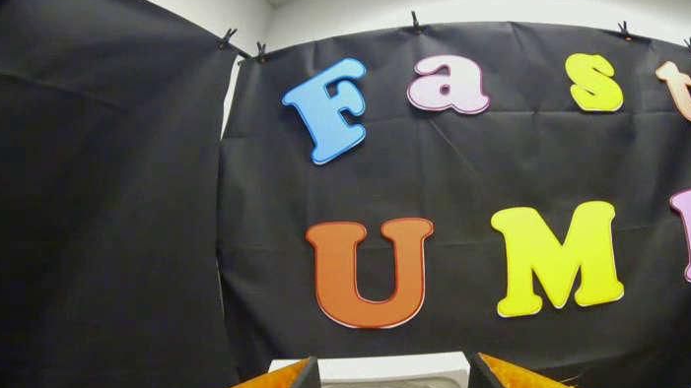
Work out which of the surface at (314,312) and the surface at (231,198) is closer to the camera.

I'd say the surface at (314,312).

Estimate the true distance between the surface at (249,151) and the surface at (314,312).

approx 54.1 centimetres

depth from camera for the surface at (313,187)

It's about 82.2 centimetres away.

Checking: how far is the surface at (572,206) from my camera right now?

Depth: 59.9 centimetres.

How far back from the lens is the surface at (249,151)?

89.4 centimetres from the camera.

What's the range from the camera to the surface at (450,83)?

Approximately 79.1 centimetres.

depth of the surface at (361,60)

It's roughly 89.5 centimetres from the lens.

